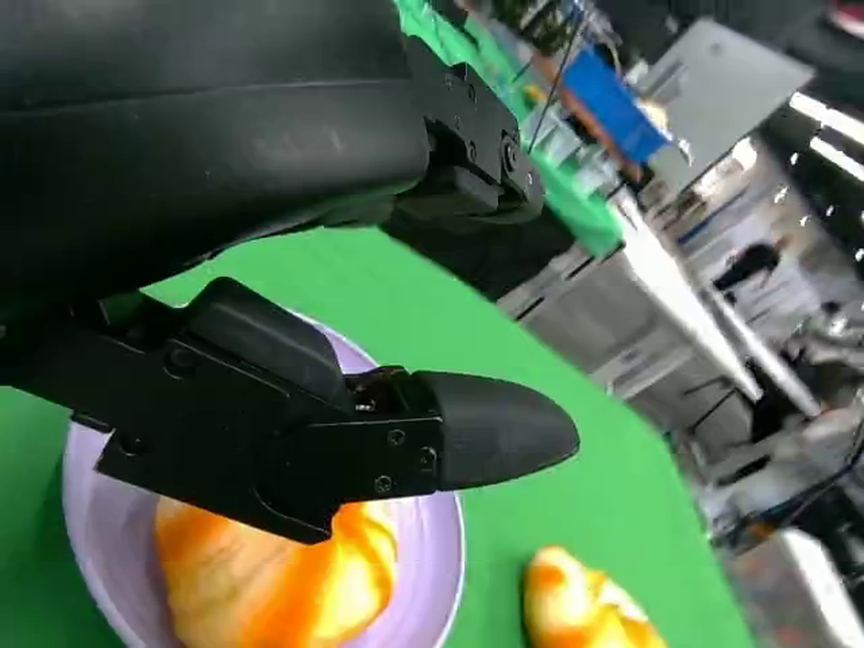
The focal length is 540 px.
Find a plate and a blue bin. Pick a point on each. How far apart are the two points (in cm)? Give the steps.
Plate: pixel (110, 512), depth ≈ 19.5 cm
Blue bin: pixel (589, 77), depth ≈ 100.7 cm
Gap across the image ≈ 68.1 cm
Depth gap = 100.7 - 19.5 = 81.2 cm
Total distance = sqrt(gap across the image^2 + depth gap^2) = sqrt(68.1^2 + 81.2^2) = 106.0 cm
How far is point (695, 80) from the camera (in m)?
1.39
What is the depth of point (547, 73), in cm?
113.2
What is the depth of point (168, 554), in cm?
18.6
